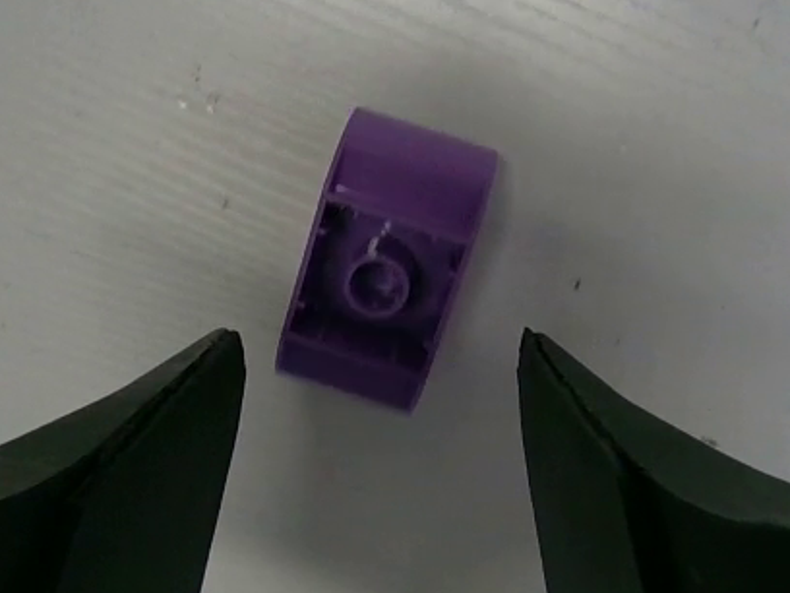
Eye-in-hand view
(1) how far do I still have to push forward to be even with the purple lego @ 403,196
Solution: Roughly 0.9 inches ahead of the tips.
